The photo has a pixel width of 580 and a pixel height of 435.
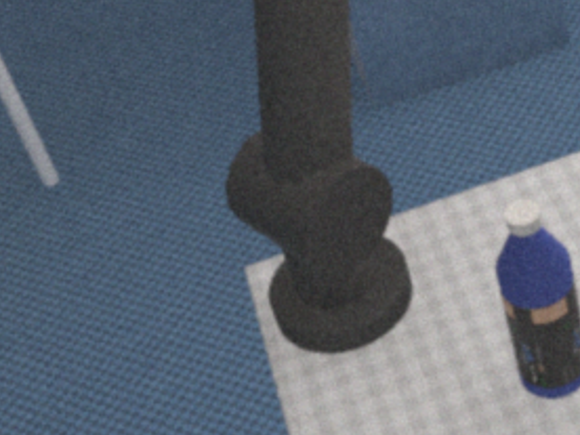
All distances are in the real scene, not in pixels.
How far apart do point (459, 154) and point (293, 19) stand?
1.35m

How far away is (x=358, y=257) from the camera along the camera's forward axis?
1330 millimetres

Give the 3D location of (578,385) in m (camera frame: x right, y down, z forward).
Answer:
(0.258, 0.152, 1.278)

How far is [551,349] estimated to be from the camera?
1235 millimetres

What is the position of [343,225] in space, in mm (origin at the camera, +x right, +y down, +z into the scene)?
(48, 8, 1299)

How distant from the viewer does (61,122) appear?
2.88 meters

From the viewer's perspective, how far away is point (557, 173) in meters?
1.49

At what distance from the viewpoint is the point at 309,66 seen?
4.009ft

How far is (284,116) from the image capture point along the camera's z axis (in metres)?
1.25

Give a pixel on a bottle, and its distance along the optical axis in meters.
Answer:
[541, 305], 1.198 meters

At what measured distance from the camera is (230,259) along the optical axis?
97.41 inches

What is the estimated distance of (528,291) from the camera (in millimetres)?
1188
